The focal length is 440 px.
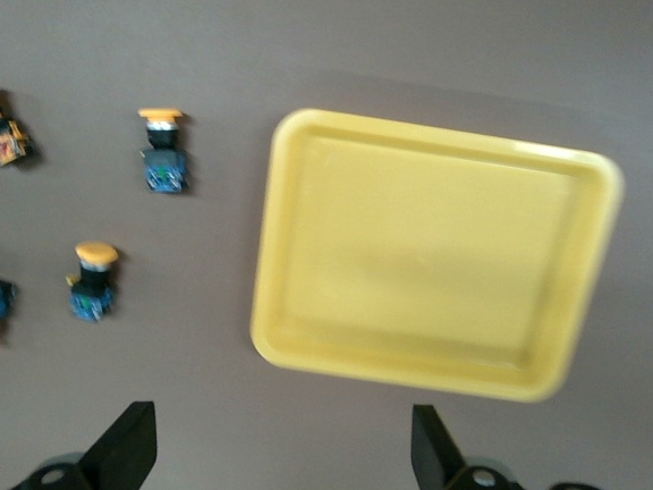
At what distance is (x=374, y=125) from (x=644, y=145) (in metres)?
0.270

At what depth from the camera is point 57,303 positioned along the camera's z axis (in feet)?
1.590

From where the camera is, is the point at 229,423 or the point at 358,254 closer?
the point at 358,254

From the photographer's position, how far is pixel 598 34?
416mm

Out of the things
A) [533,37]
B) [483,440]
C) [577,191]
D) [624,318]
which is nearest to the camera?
[533,37]

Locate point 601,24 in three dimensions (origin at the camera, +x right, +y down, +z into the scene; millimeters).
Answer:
(255, -205, 414)

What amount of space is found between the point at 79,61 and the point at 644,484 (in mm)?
784

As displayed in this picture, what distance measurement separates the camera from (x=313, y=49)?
1.385ft

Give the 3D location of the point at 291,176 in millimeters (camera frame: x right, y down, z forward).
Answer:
(-35, -68, 439)

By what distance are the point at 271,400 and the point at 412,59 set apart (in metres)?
0.396

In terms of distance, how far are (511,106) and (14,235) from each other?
0.536 meters

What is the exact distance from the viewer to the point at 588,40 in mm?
417

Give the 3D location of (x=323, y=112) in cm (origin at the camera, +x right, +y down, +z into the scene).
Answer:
(-0.3, -12.2, 40.8)

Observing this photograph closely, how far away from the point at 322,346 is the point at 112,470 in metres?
0.378

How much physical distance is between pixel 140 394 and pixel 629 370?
0.561 metres

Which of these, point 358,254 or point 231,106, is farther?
point 358,254

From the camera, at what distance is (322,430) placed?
20.21 inches

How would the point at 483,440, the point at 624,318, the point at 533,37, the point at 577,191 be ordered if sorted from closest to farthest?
the point at 533,37
the point at 577,191
the point at 624,318
the point at 483,440

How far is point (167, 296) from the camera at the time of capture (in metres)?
0.481

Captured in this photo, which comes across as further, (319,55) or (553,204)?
(553,204)

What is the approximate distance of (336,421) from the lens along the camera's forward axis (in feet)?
1.674

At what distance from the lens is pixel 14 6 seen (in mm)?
417

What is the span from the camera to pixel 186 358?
0.497 m
